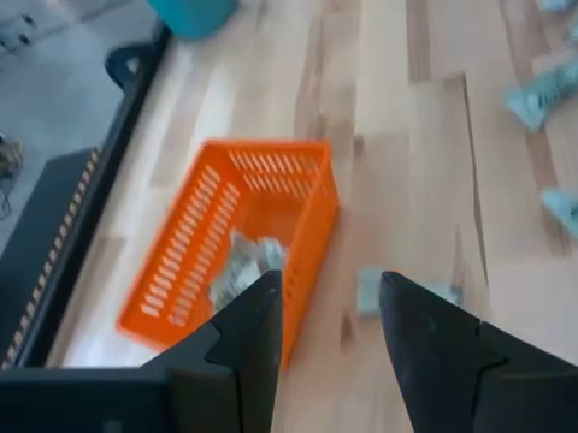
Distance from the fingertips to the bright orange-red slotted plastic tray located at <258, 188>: 21.6cm.
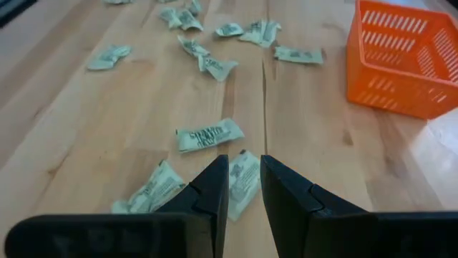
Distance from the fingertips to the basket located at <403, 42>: 33.2cm.
